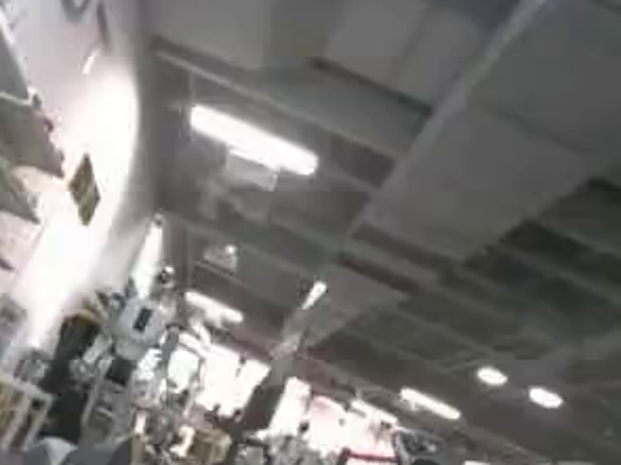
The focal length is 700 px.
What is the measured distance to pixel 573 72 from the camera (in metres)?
4.164

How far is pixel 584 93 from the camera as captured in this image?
4.270 metres

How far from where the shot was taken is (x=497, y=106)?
4.766 metres

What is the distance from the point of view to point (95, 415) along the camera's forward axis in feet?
15.062

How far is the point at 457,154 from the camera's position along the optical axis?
5.582 m

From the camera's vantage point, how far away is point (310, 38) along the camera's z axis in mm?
5746

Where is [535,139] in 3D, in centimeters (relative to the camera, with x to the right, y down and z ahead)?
(149.4, -60.9, 491.8)

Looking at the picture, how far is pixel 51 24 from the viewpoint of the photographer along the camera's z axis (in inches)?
151.61

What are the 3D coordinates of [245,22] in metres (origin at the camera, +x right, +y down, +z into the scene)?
(-0.514, -1.598, 5.446)

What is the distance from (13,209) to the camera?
3914mm

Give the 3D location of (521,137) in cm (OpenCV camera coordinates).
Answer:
(142.0, -63.4, 499.7)

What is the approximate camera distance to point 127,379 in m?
4.544
